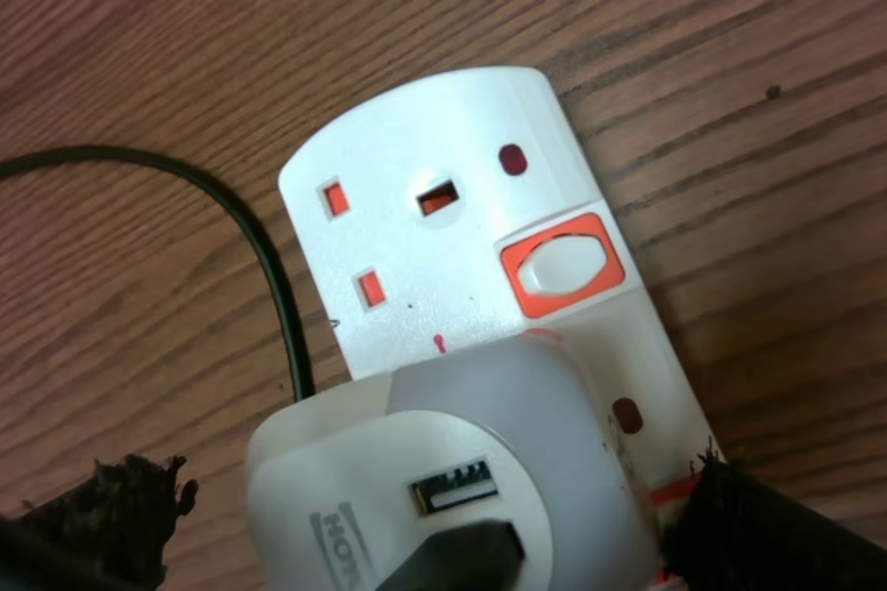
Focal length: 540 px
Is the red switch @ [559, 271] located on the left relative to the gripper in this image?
No.
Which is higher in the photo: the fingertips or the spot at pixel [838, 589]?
The fingertips.
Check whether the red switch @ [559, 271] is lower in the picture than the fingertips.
No.
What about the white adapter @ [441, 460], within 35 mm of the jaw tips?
Yes.
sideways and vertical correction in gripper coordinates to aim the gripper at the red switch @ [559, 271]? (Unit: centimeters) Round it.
2 cm right / 3 cm up.
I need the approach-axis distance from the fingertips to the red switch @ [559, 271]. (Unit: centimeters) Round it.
Roughly 3 cm.
